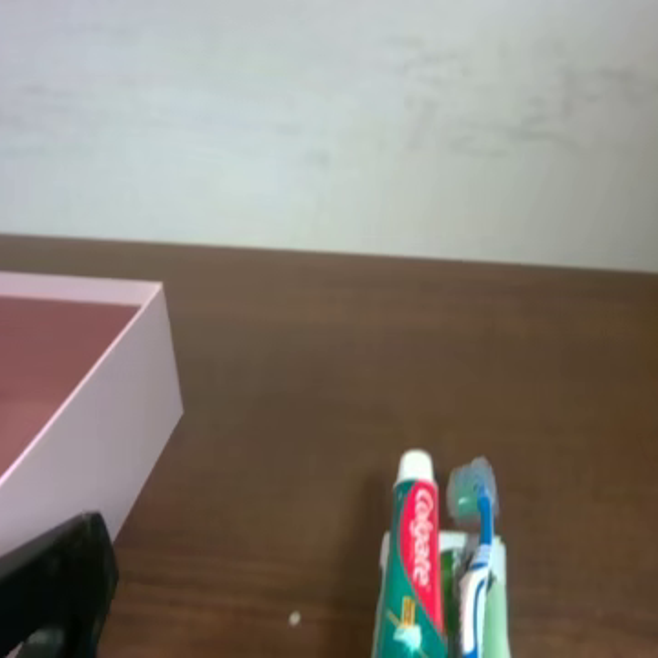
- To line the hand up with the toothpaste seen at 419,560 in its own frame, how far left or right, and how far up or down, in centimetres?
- right by 0.8 cm; down by 11.2 cm
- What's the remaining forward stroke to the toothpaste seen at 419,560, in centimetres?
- 10.5 cm
